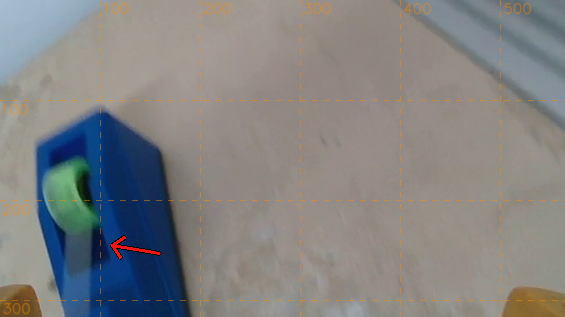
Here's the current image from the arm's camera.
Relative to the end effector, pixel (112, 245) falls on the left.
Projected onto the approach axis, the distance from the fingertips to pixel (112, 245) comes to 14 centimeters.
